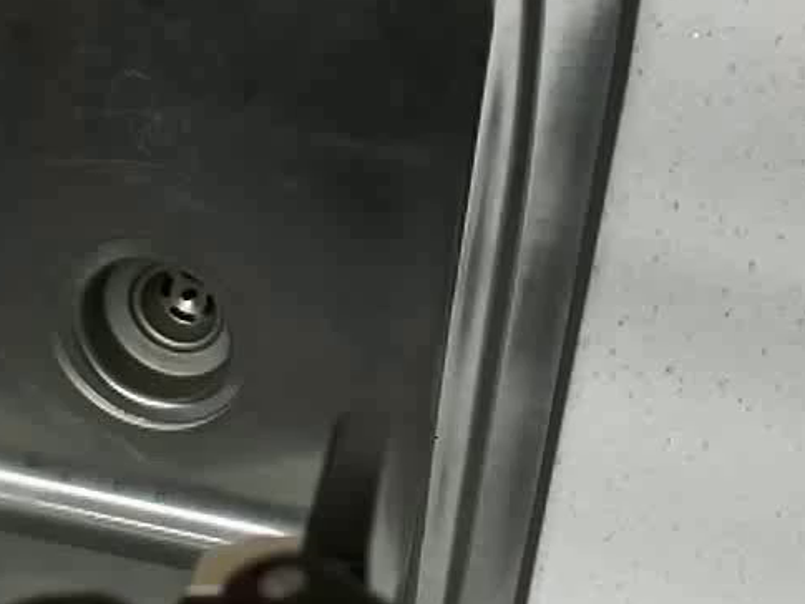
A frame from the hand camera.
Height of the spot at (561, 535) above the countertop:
0.000 metres
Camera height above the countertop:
0.422 metres
